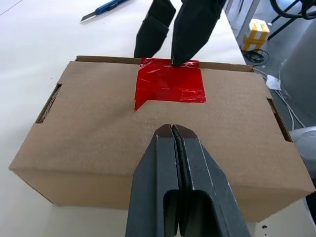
Compute the depth of point column 139, row 71 in camera coordinates. About 0.142 m from the camera.
Relative to the camera, is the tape seen at column 170, row 81 nearer than point column 235, row 146? Yes or no? no
Is it the case that point column 180, row 40 lies farther from the camera than point column 124, row 118? Yes or no? yes
Check whether point column 66, row 108 lies at a greater depth than point column 48, row 169. Yes or no? yes
How far would I have to move to get from the tape seen at column 170, row 81 to point column 48, row 169 in a straight line? About 0.090 m, straight-line.
Is point column 212, row 138 out past 0.2 m from the camera? Yes or no? no
